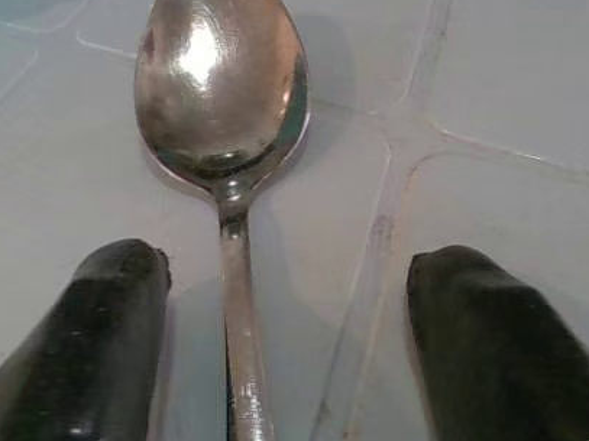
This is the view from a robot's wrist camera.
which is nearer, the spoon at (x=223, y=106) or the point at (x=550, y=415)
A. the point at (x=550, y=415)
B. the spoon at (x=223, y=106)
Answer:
A.
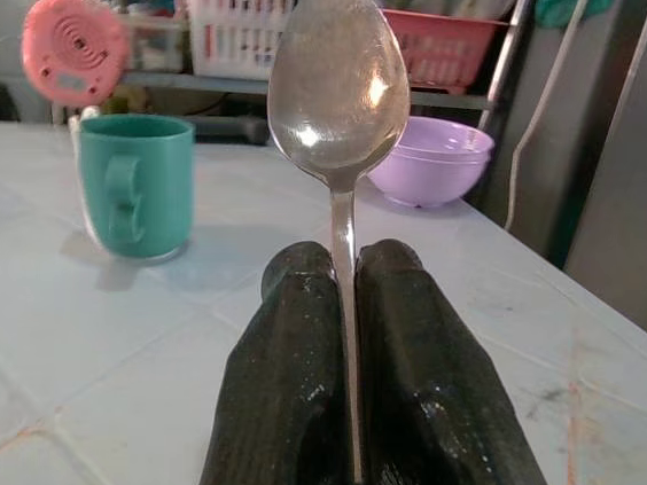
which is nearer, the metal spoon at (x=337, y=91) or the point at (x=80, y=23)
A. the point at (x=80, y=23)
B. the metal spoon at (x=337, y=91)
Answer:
B.
